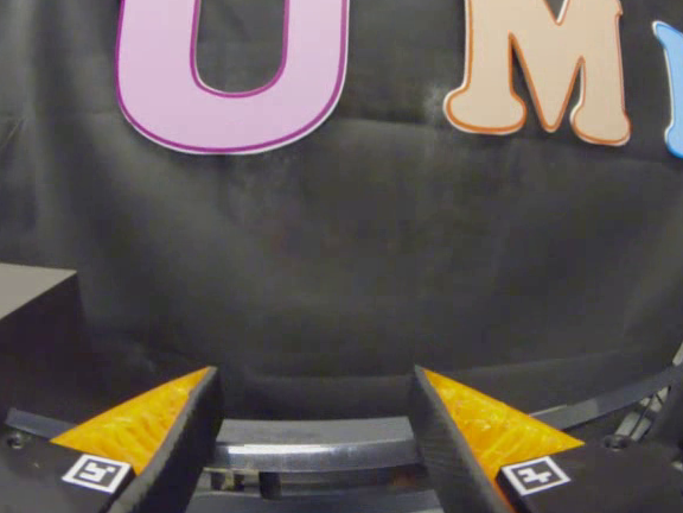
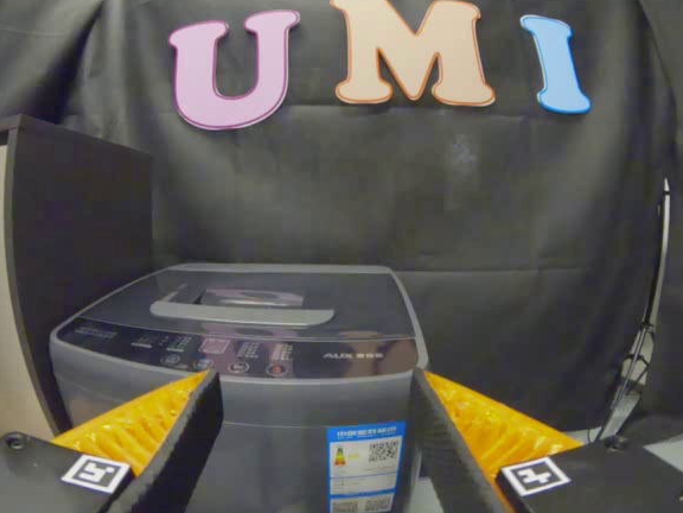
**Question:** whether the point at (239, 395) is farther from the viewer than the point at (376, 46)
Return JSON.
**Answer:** {"value": false}

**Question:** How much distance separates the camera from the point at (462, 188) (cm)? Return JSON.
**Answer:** {"value_cm": 73.6}

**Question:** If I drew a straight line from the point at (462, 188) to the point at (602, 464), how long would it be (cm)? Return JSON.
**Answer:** {"value_cm": 72.6}

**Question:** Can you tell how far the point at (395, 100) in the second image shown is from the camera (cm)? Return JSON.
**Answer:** {"value_cm": 69.2}

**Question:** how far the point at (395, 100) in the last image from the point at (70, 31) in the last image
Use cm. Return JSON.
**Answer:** {"value_cm": 77.8}

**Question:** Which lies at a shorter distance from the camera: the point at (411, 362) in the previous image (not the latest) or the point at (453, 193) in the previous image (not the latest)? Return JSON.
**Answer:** {"value": "point at (453, 193) in the previous image (not the latest)"}

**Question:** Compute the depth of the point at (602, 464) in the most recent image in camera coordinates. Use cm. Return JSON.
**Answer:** {"value_cm": 6.4}

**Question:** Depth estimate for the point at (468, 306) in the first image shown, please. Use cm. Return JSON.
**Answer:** {"value_cm": 48.0}

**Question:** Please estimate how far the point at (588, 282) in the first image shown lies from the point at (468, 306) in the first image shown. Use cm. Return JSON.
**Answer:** {"value_cm": 20.9}

